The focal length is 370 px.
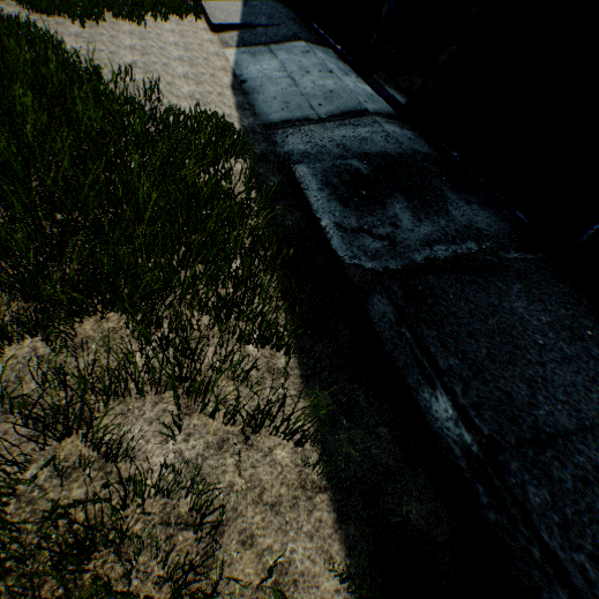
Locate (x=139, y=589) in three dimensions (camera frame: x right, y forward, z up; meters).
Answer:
(-0.93, 2.14, -1.67)

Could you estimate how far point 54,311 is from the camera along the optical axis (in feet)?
9.39

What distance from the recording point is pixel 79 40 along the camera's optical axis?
7.10 meters

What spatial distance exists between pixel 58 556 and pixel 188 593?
2.64 ft

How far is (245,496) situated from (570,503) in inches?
90.2

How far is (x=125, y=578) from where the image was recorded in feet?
7.05

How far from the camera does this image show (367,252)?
187 inches

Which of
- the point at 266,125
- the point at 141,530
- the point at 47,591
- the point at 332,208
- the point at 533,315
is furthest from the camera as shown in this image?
the point at 266,125

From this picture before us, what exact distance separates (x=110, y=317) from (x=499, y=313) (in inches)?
153

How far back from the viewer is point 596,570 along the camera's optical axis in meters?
2.40

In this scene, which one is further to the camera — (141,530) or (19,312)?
(19,312)

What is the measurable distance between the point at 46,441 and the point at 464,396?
120 inches

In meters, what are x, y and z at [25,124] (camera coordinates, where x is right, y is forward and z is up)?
(-3.35, 4.39, 2.15)

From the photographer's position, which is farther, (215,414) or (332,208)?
(332,208)

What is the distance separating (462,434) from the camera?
118 inches

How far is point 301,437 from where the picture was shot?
9.57ft

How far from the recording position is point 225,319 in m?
3.56

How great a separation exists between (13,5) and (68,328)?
864cm

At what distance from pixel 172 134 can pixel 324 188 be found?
7.63 feet

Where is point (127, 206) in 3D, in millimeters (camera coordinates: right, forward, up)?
(-1833, 3865, 998)

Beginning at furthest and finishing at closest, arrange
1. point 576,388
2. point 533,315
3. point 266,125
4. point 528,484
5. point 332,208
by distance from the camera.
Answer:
point 266,125
point 332,208
point 533,315
point 576,388
point 528,484

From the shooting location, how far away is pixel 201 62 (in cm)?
841

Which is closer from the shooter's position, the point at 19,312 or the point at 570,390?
the point at 19,312
